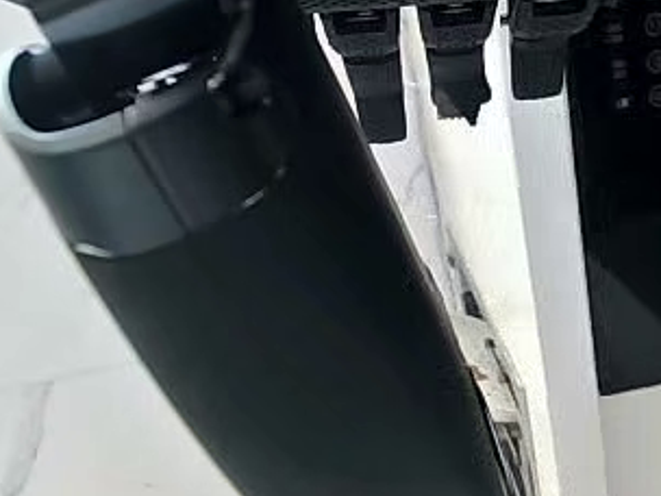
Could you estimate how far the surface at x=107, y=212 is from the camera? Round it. The camera is separated from the surface at x=107, y=212 by 3 inches.
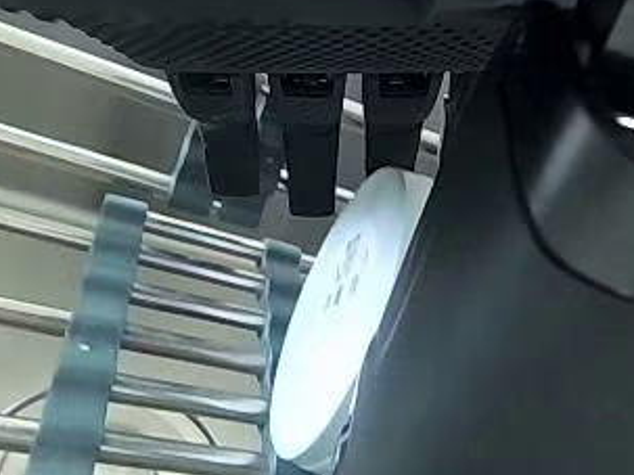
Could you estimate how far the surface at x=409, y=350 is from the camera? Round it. The camera is separated from the surface at x=409, y=350 by 3 inches.
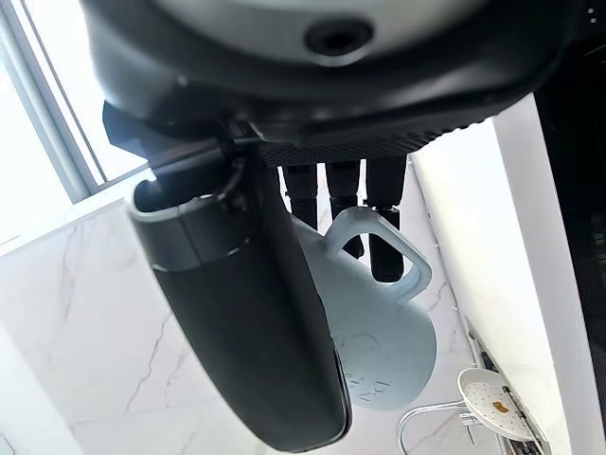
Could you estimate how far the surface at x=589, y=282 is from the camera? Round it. The camera is separated from the surface at x=589, y=282 by 13 inches.
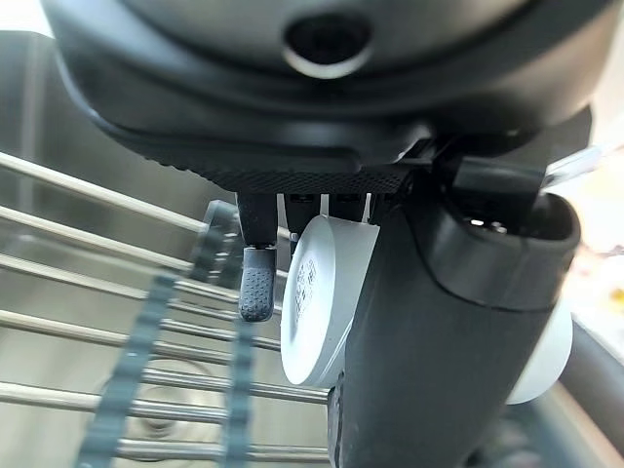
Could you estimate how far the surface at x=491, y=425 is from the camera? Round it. The camera is separated from the surface at x=491, y=425 by 3 inches.
